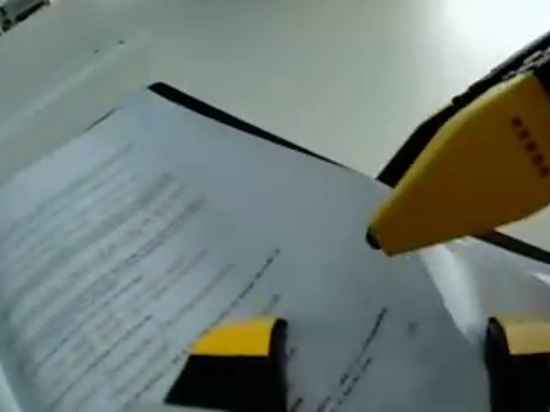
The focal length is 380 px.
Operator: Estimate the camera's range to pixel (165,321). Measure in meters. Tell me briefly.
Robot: The distance from the camera to pixel (165,321) is 0.142 metres.
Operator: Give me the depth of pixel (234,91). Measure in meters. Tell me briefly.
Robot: The photo places pixel (234,91) at a depth of 0.260 metres.
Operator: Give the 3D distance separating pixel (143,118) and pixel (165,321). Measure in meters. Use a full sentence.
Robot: The vector from pixel (143,118) to pixel (165,321) has a length of 0.156 metres.
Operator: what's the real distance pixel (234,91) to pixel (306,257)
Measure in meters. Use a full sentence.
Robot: Measured in 3D, the distance from pixel (234,91) to pixel (306,257) is 0.156 metres.
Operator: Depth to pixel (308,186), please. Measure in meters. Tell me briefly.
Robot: Along the camera's viewing axis, pixel (308,186) is 0.176 metres out.
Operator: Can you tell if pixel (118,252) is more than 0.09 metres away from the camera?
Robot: yes
